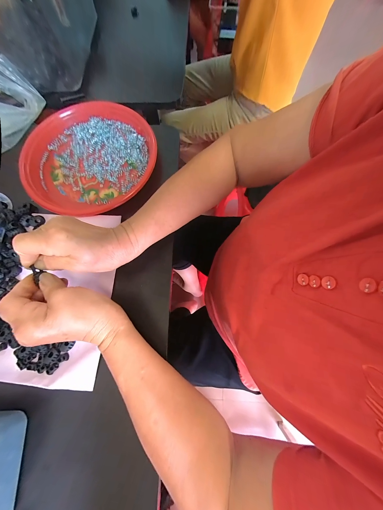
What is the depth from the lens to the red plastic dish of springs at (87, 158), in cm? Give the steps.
Opposite edges: (19, 158), (157, 158)
Actual span across the line of sight: about 25.7 cm
Apparent span = 157 - 19 = 138 px
Focal length: about 170 px
Distance from the camera = focal length * actual span / apparent span = 170 * 25.7 / 138 = 31.7 cm
